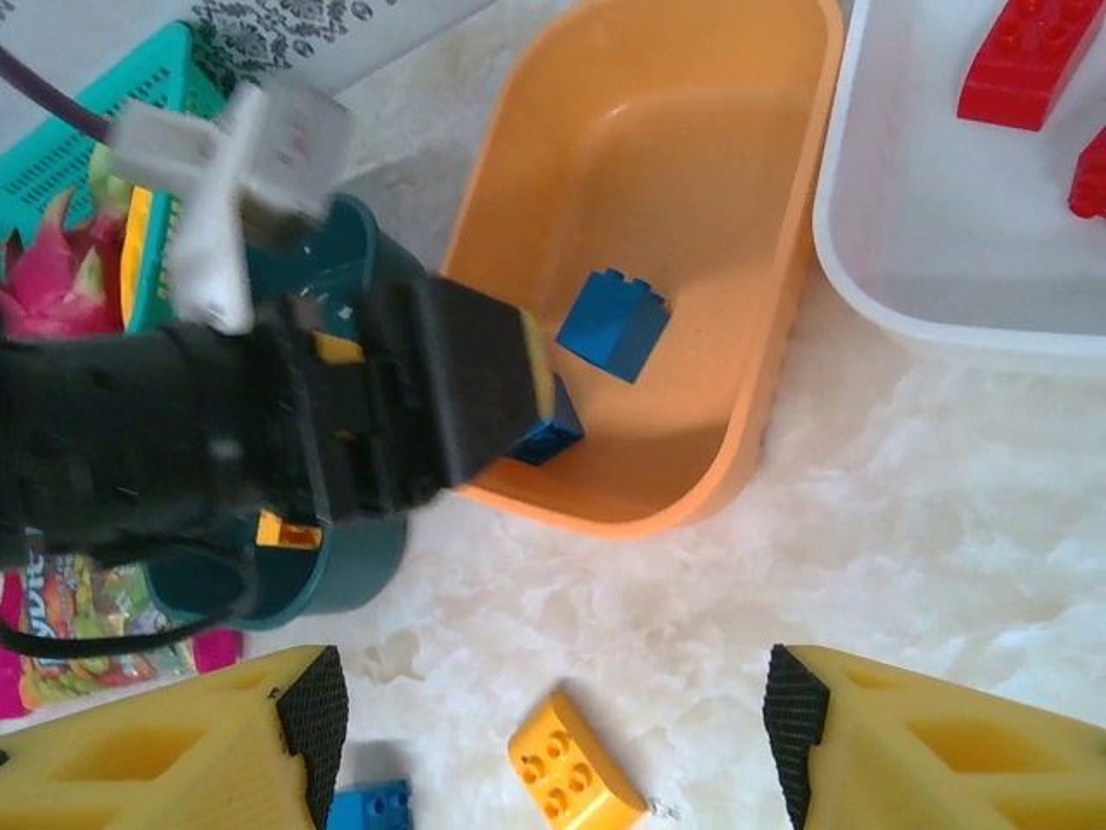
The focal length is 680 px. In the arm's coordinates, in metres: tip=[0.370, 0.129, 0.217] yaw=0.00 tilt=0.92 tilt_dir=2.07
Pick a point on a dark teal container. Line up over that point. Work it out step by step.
Dark teal container: pixel (336, 578)
Spot straight below the gripper: (838, 659)
Error right in the image ≈ -0.216 m
Error up in the image ≈ 0.037 m
Image right, in the arm's axes = (cos(yaw), sin(yaw)) = (cos(0.00), sin(0.00)) = (1.000, 0.000)
Image up, in the arm's axes = (-sin(yaw), cos(yaw)) = (0.000, 1.000)
Move = error right × image right + error up × image up = -0.216 × (1.000, 0.000) + 0.037 × (0.000, 1.000) = (-0.216, 0.037) m
Goal = tip + move = (0.370, 0.129) + (-0.216, 0.037) = (0.154, 0.166) m
Length of the move = √((-0.216)² + 0.037²) = 0.219 m
Lined up to begin with (within 0.02 m)? 0.219 ≥ 0.02, so no
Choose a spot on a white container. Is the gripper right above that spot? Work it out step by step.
White container: pixel (951, 241)
Spot straight below the gripper: (838, 659)
Error right in the image ≈ 0.065 m
Error up in the image ≈ 0.159 m
Image right, in the arm's axes = (cos(yaw), sin(yaw)) = (cos(0.00), sin(0.00)) = (1.000, 0.000)
Image up, in the arm's axes = (-sin(yaw), cos(yaw)) = (0.000, 1.000)
Move = error right × image right + error up × image up = 0.065 × (1.000, 0.000) + 0.159 × (0.000, 1.000) = (0.065, 0.159) m
Goal = tip + move = (0.370, 0.129) + (0.065, 0.159) = (0.435, 0.288) m
Length of the move = √(0.065² + 0.159²) = 0.172 m
Lined up (within 0.02 m)? 0.172 ≥ 0.02, so no
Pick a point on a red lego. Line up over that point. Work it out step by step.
Red lego: pixel (1034, 47)
Spot straight below the gripper: (838, 659)
Error right in the image ≈ 0.104 m
Error up in the image ≈ 0.221 m
Image right, in the arm's axes = (cos(yaw), sin(yaw)) = (cos(0.00), sin(0.00)) = (1.000, 0.000)
Image up, in the arm's axes = (-sin(yaw), cos(yaw)) = (0.000, 1.000)
Move = error right × image right + error up × image up = 0.104 × (1.000, 0.000) + 0.221 × (0.000, 1.000) = (0.104, 0.221) m
Goal = tip + move = (0.370, 0.129) + (0.104, 0.221) = (0.474, 0.350) m
Length of the move = √(0.104² + 0.221²) = 0.244 m
Lined up to begin with (within 0.02 m)? 0.244 ≥ 0.02, so no
